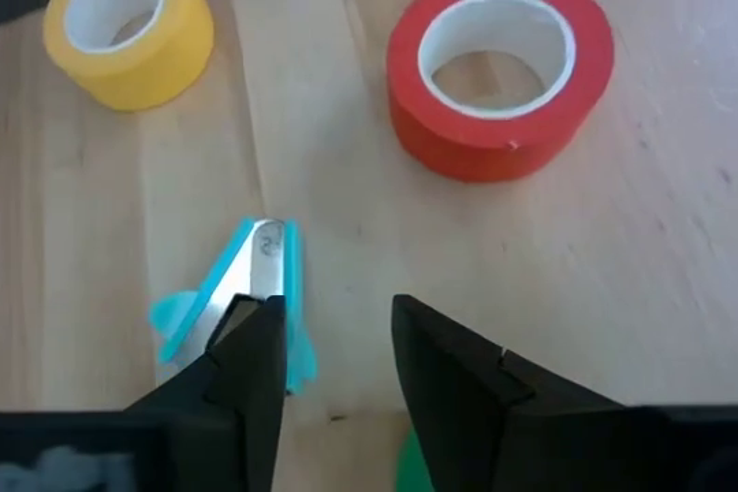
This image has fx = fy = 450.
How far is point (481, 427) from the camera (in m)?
0.066
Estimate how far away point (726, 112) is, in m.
0.132
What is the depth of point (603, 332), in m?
0.124
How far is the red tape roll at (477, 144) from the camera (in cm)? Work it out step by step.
Physical span ≈ 5.7 cm
Edge pixels: (388, 90), (603, 90)
Span in the image = 603 - 388 = 215 px
Depth = focal length * physical span / span in the image = 450 * 5.7 / 215 = 11.9 cm
